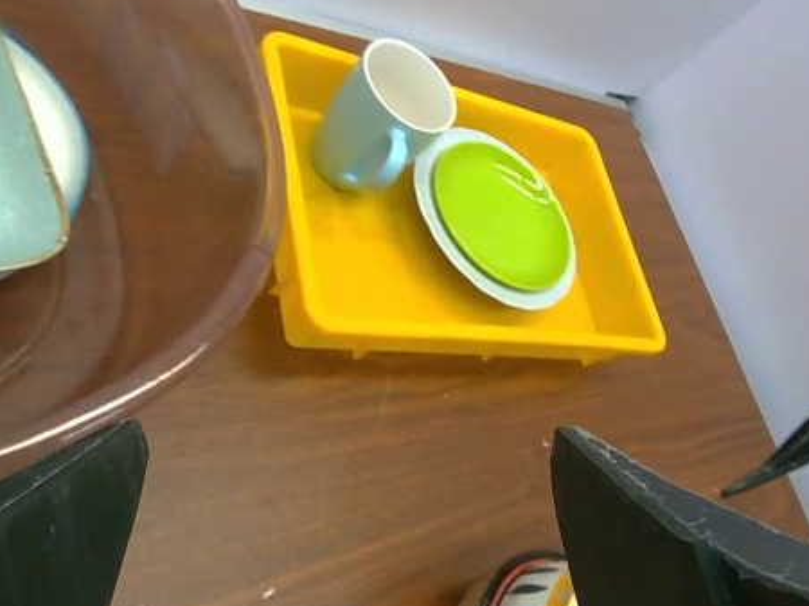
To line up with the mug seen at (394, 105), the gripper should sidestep right.
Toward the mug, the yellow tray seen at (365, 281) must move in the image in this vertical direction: up.
